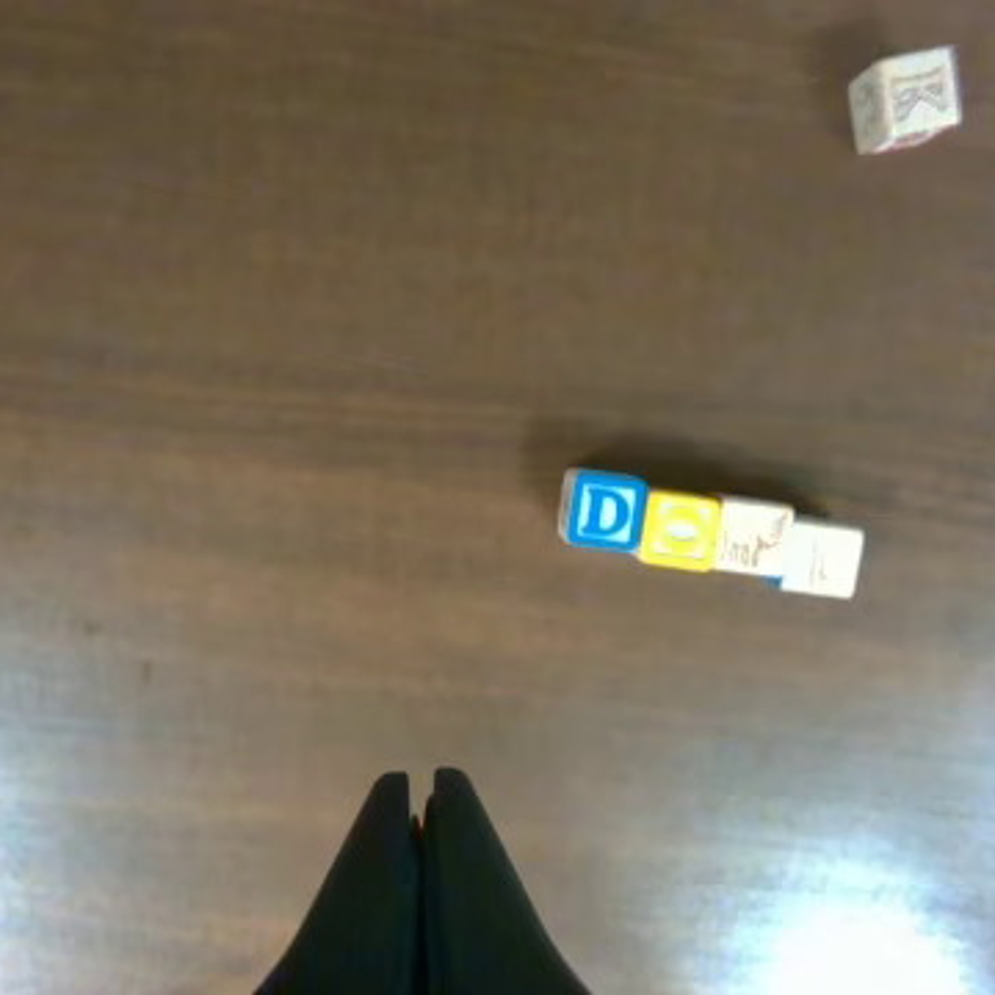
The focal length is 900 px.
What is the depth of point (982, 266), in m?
0.391
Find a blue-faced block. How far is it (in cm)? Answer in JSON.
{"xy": [603, 496], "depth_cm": 37.2}
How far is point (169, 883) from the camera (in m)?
0.424
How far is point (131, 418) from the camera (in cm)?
40.3
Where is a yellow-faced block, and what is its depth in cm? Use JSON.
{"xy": [684, 520], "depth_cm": 37.3}
